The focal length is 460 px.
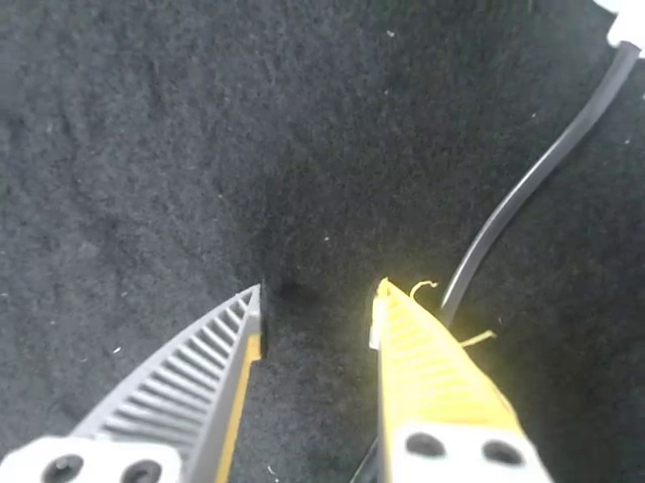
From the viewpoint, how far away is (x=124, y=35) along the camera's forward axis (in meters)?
0.116

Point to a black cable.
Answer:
(526,186)

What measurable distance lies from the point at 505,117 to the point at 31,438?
0.160m

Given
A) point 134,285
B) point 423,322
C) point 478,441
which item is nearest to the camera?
point 478,441

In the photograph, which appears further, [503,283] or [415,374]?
[503,283]

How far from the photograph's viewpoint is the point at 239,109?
0.119m

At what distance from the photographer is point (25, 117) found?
0.119m

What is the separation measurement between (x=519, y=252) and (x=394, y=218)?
0.117ft

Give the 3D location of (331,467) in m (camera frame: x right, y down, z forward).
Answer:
(0.006, 0.069, 0.136)

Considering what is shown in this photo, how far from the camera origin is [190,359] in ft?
0.310

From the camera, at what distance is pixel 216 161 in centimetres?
12.1

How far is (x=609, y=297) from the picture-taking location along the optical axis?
0.421 ft

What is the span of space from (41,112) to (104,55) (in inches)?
0.86

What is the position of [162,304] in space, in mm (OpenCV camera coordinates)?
(-41, 19, 127)

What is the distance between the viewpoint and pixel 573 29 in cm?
11.6

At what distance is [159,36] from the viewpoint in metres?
0.116

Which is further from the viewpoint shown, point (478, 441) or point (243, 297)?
point (243, 297)

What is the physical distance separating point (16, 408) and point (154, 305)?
0.170ft
